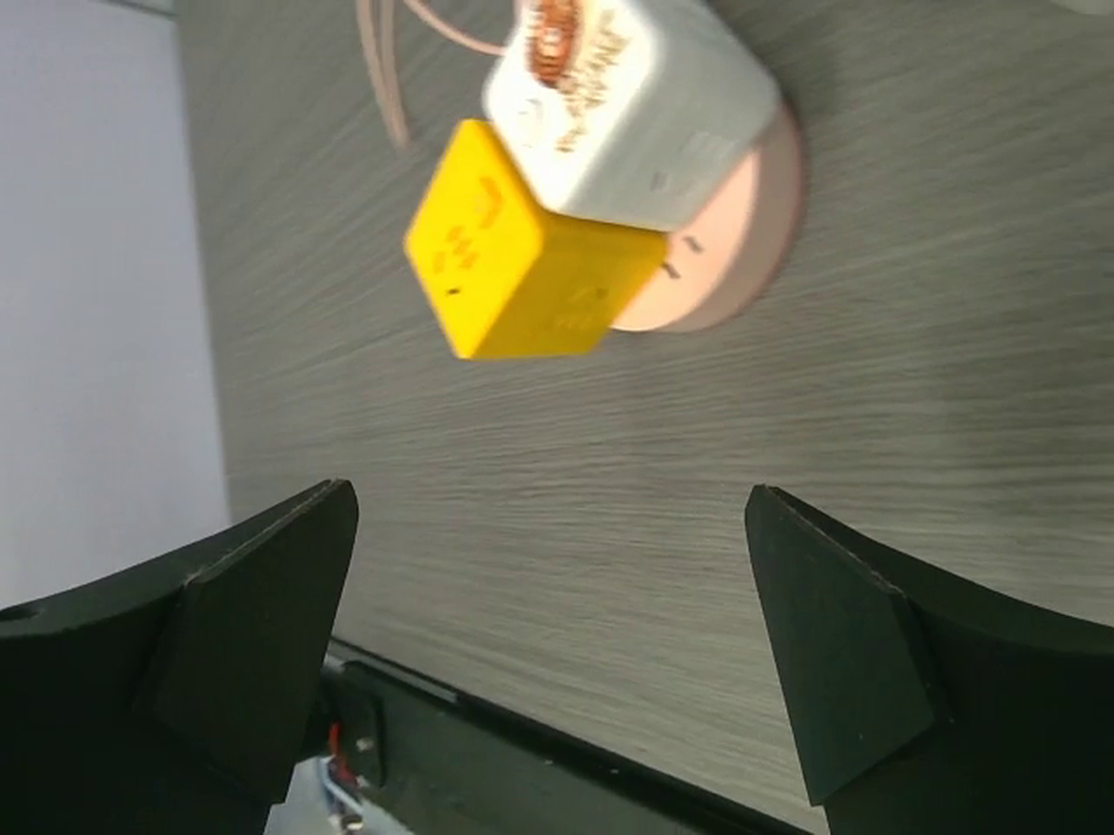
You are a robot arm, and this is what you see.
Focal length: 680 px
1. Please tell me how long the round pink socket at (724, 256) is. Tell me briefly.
Along its longest axis, the round pink socket at (724, 256) measures 0.072m.
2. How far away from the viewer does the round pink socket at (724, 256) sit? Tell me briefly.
In this image, the depth of the round pink socket at (724, 256) is roughly 0.218m.
